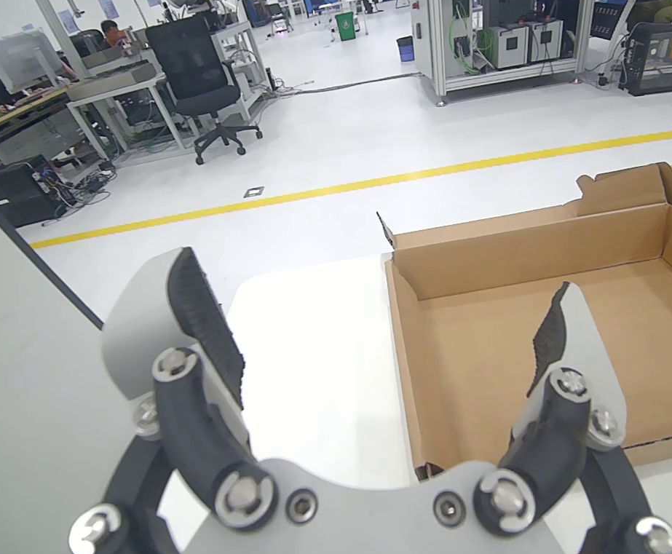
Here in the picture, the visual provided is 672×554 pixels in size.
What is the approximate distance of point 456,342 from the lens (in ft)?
1.127

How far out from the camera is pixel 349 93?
11.483 feet

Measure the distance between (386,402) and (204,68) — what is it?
10.819ft

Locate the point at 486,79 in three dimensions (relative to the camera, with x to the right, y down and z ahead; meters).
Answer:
(1.217, -1.608, 2.625)

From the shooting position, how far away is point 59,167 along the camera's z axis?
343.4 centimetres

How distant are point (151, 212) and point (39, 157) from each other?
123.8 centimetres

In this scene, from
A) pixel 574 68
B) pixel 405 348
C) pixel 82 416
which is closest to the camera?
pixel 405 348

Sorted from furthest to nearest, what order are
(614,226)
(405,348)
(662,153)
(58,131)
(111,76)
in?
1. (58,131)
2. (111,76)
3. (662,153)
4. (614,226)
5. (405,348)

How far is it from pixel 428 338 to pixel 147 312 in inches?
11.95

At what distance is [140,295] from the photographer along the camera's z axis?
99 mm

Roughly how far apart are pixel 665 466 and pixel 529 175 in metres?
1.895

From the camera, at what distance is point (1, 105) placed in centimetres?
301.0

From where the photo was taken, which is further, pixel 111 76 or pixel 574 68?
pixel 111 76

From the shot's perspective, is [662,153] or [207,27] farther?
[207,27]

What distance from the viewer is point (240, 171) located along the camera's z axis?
105.53 inches

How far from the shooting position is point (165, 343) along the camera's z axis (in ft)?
0.311

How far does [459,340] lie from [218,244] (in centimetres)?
184.2

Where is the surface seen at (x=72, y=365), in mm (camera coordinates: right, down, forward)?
(-389, 131, 543)

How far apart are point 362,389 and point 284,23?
7.157 m

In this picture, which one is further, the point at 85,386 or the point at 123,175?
the point at 123,175

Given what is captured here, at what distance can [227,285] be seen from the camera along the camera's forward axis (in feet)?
5.649

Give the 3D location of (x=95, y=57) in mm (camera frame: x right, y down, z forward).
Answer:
(-2432, -2204, 3526)

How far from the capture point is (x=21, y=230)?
113.87 inches
